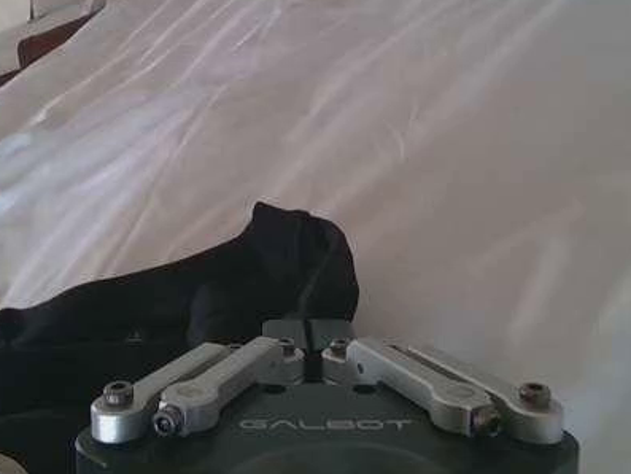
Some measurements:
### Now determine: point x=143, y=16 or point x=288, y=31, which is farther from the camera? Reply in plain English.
Looking at point x=143, y=16 and point x=288, y=31, the one further back is point x=143, y=16.

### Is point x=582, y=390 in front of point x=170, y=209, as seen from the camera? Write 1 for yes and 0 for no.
1

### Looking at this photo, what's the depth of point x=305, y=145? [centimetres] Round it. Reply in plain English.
Looking through the camera, point x=305, y=145 is about 42 cm away.

